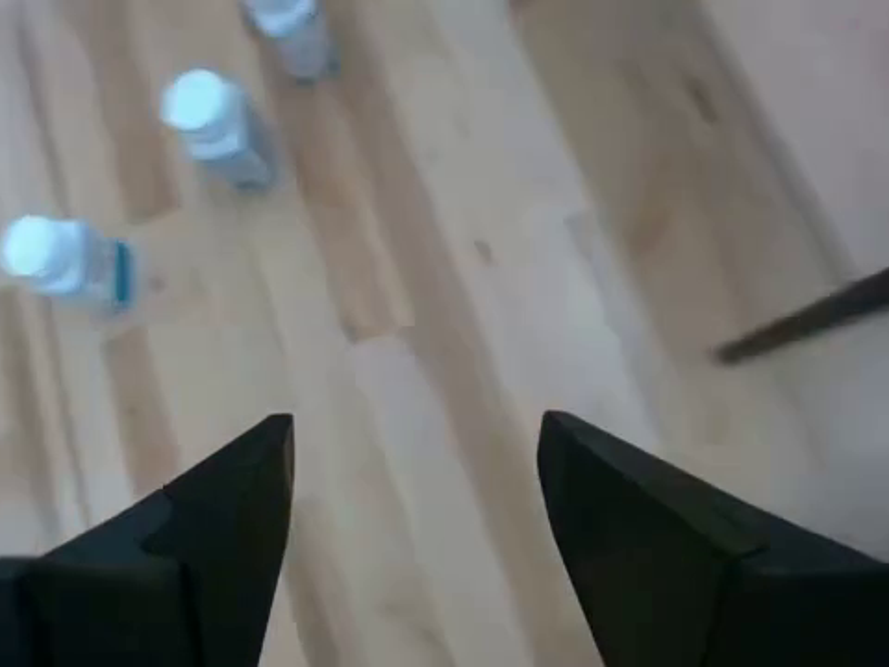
[request] To narrow the gap between the pale round cap near (32, 249) and the small white-capped bottle near (213, 119) by nudging only the small white-capped bottle near (213, 119), which side of the small white-capped bottle near (213, 119) do you touch, left or right, in the camera's view?
A. left
B. right
[reply] B. right
[request] Pushing the tiny white-capped bottle near (304, 30) from its left side in the image, would it travel toward the edge or the middle of the photo?
A. the edge
B. the middle
[reply] B. the middle
[request] Which direction, left or right as seen in the image, should the small white-capped bottle near (213, 119) be nudged to get it farther from the pale round cap near (32, 249)?
A. right
B. left
[reply] A. right
[request] Nudging the tiny white-capped bottle near (304, 30) so it sits further from the image's vertical centre line means moving it which way, left or right?
A. right
B. left
[reply] B. left
